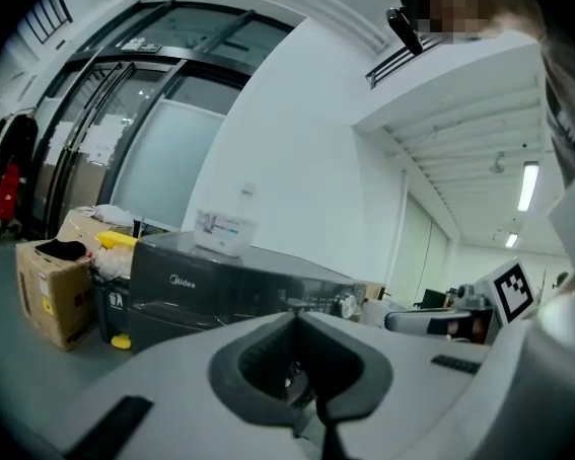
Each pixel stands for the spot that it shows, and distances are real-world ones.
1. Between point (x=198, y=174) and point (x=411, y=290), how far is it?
Looks like 12.7 ft.
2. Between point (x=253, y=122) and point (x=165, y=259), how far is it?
Looks like 4.2 ft.
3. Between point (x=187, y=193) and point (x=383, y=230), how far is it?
Looks like 7.2 ft.
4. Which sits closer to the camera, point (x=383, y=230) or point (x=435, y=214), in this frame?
point (x=383, y=230)
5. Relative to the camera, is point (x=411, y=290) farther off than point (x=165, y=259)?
Yep.
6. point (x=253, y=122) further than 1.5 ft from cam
Yep.
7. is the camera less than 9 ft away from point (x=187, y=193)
Yep.
